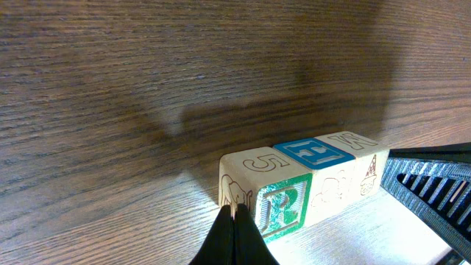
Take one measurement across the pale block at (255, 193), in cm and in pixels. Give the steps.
Actual size ≈ 4.1 cm
Edge pixels: (218, 192), (308, 195)
Apparent size = sqrt((308 - 218)^2 + (195 - 192)^2) = 90 px
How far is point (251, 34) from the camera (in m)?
0.101
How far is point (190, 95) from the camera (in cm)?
9.6
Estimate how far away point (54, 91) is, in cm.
7.4
